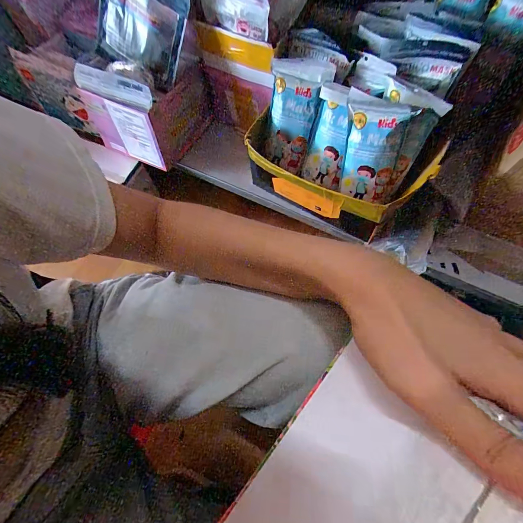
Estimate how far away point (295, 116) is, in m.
0.519
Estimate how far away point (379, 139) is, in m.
0.476
